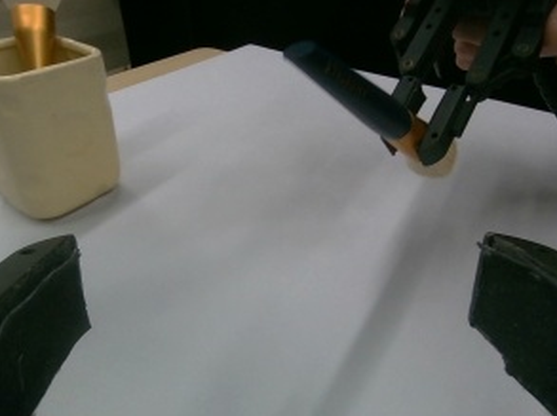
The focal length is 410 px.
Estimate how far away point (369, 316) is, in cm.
24.3
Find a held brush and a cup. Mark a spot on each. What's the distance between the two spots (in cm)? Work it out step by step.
Held brush: at (350, 88), depth: about 16.3 cm
Cup: at (35, 128), depth: about 25.7 cm
Offset in the image plane: about 17.2 cm
Depth offset = 25.7 - 16.3 = 9.4 cm
Total distance = sqrt(offset in the image plane^2 + depth offset^2) = sqrt(17.2^2 + 9.4^2) = 19.6 cm
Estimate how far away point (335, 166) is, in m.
0.381
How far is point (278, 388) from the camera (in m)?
0.206
